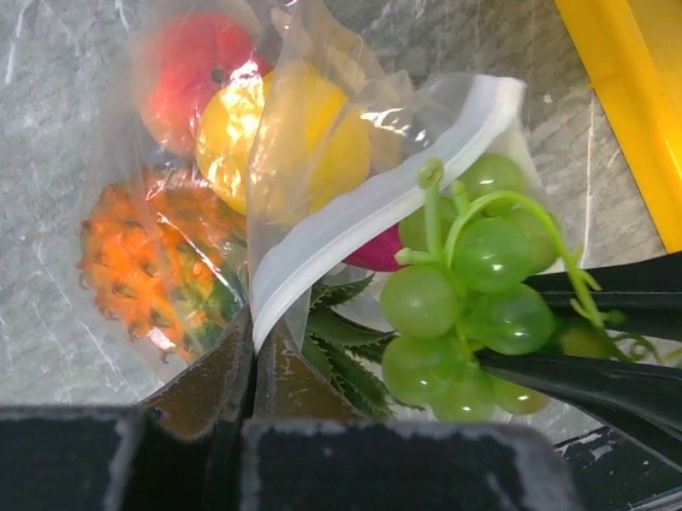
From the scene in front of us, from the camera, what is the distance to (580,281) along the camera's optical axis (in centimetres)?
13.2

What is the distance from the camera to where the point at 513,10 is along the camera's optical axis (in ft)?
1.084

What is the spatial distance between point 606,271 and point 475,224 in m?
0.032

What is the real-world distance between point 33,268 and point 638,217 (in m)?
0.398

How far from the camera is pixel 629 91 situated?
0.296 meters

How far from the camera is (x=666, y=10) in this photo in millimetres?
338

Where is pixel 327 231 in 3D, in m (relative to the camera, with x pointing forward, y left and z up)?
(0.121, 0.003, 0.006)

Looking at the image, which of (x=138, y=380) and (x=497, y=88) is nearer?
(x=497, y=88)

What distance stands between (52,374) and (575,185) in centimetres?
36.8

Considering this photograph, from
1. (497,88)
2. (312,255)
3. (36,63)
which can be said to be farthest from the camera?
(36,63)

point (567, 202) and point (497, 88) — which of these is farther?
point (567, 202)

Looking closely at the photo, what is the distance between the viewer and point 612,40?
28.3 centimetres

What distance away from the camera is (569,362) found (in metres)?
0.129

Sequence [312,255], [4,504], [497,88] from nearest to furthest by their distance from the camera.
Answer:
[4,504]
[312,255]
[497,88]

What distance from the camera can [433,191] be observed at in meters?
0.125

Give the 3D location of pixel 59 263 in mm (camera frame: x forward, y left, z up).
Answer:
(323, 185, -6)

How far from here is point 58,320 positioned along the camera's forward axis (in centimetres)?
32.8

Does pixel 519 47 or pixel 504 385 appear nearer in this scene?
pixel 504 385

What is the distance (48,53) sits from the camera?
30.4cm

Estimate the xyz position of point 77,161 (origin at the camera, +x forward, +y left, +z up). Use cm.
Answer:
(31.5, 16.8, 6.0)

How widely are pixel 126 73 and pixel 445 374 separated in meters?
0.274

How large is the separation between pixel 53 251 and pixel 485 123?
11.55 inches

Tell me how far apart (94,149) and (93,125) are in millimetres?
16
